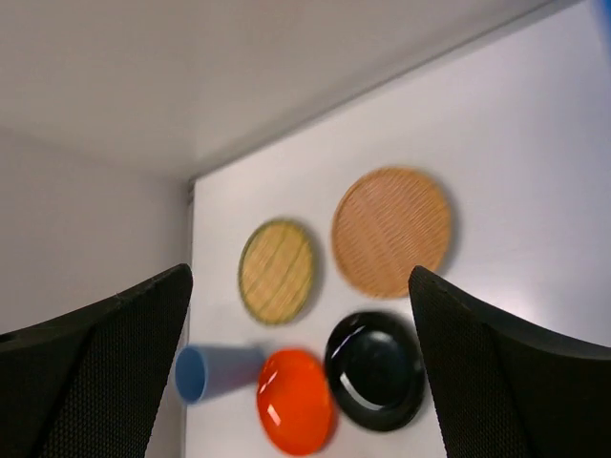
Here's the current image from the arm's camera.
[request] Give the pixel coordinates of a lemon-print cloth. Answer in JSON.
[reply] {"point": null}
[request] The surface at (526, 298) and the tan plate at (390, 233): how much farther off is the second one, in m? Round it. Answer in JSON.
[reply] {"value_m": 0.11}
